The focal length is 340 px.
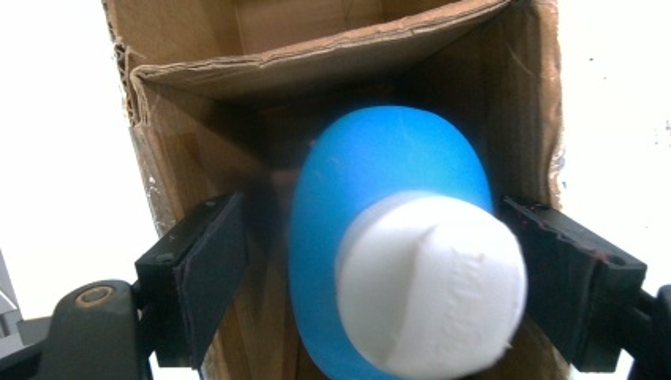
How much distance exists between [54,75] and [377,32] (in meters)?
0.263

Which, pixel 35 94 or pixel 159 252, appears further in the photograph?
pixel 35 94

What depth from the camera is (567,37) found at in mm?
236

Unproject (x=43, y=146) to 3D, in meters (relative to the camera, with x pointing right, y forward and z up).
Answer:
(-0.214, 0.249, 0.033)

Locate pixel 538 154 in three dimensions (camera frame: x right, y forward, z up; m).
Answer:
(0.055, 0.093, 0.010)

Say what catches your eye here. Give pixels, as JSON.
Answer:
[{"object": "white cap", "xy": [432, 277]}, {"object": "open cardboard box", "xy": [198, 30]}, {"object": "blue bottle", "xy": [379, 182]}]

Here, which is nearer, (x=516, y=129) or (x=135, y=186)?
(x=516, y=129)

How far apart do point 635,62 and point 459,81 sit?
20.5 cm

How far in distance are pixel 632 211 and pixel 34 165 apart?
0.447 m

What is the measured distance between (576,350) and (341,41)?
0.275 ft

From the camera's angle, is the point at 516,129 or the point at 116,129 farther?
the point at 116,129

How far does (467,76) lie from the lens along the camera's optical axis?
12.7 centimetres

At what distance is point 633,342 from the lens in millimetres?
64

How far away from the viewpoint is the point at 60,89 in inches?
9.45

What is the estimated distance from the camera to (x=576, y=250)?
68 mm

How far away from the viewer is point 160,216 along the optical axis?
8.8 centimetres

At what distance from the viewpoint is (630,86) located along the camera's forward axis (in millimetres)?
242

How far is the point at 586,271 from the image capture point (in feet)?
0.219
